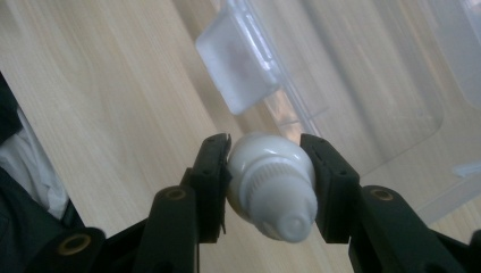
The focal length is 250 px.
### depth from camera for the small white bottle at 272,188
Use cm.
It's roughly 7.0 centimeters from the lens.

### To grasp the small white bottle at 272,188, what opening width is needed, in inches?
About 1.1 inches.

